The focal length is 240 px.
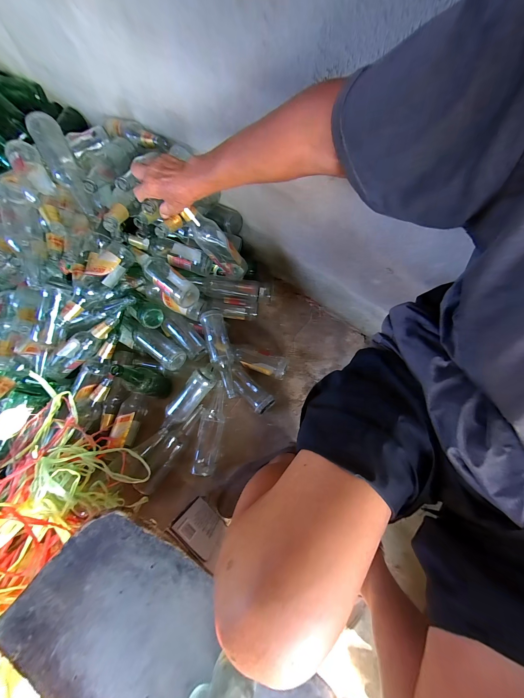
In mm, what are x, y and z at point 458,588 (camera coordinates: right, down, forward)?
(245, 298, 303)

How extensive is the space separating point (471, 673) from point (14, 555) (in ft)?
2.95

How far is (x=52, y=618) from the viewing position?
43.4 cm

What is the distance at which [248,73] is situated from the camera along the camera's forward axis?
0.42 metres

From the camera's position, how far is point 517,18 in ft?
0.45

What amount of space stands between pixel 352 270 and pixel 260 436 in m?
0.54

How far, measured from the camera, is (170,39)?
0.46 meters

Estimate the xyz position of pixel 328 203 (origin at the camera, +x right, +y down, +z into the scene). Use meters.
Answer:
(0.139, -0.303, 0.508)

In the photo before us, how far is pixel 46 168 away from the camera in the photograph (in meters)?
0.62

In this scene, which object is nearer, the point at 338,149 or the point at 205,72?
the point at 338,149

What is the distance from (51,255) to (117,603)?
0.78m

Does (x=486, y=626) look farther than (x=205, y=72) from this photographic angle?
No

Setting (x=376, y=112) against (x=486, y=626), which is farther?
(x=486, y=626)

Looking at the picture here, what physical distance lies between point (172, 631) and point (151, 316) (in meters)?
0.66

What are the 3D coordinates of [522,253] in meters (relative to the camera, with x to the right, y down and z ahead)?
(0.194, -0.071, 0.182)

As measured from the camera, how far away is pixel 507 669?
240 mm

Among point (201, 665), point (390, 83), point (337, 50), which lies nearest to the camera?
point (390, 83)

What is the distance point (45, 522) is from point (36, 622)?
17.7 centimetres

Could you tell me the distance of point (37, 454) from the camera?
59.1cm

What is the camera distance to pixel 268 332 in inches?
32.89

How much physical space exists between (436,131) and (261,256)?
67.9 centimetres

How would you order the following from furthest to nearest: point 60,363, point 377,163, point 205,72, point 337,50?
point 60,363 > point 205,72 > point 337,50 > point 377,163

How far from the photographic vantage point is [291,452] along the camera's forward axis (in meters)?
0.64
